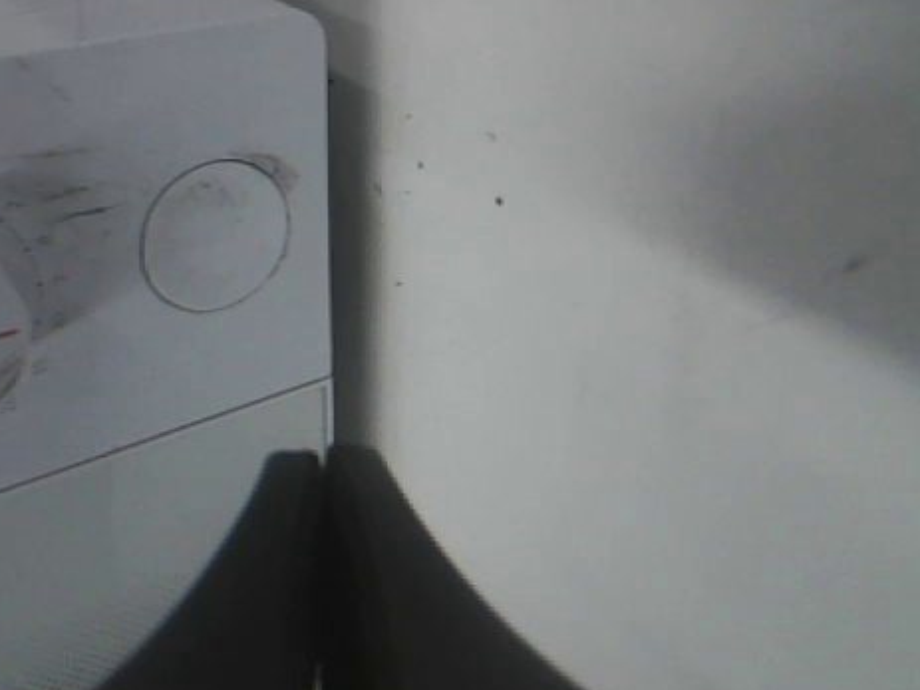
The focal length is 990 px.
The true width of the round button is 3.5 cm.
